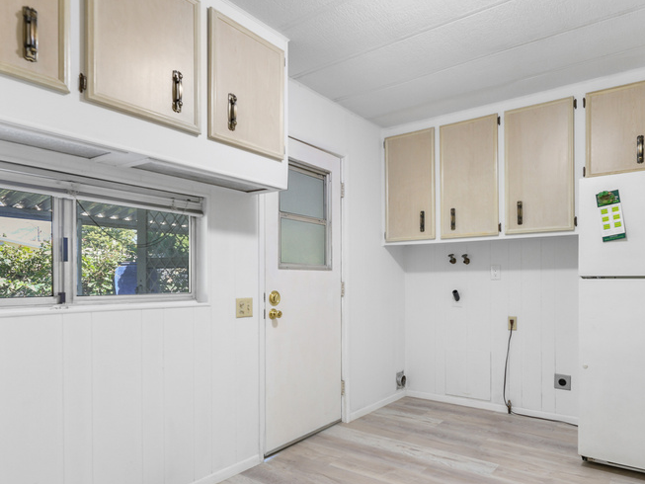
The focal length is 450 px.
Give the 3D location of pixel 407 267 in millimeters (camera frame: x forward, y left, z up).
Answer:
(4000, -789, -236)

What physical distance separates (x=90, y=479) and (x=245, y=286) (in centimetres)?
113

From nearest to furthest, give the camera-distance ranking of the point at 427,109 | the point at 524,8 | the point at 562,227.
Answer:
the point at 524,8, the point at 562,227, the point at 427,109

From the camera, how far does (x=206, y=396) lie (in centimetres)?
238

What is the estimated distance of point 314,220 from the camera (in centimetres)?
326

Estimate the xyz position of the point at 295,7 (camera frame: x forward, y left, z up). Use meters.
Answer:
(2.27, 0.11, 1.11)

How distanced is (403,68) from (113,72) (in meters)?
1.69

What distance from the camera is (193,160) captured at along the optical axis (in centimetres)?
198

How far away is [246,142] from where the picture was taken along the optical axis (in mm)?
2179

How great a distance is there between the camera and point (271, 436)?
2720 mm

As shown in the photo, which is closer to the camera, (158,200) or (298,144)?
(158,200)

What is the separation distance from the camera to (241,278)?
2613mm

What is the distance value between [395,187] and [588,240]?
1693 millimetres

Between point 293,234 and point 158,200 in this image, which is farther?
point 293,234

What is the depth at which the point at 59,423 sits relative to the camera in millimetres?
1862

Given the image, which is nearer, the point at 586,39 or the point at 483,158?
the point at 586,39

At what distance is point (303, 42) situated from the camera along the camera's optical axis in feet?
8.50

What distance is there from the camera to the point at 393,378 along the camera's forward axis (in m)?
3.80

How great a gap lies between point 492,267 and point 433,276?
0.54 m

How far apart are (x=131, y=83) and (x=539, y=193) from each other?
246 cm

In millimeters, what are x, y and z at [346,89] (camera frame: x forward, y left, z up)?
(3160, -186, 1031)

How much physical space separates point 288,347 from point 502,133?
2131 millimetres

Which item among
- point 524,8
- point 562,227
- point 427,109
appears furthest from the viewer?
point 427,109
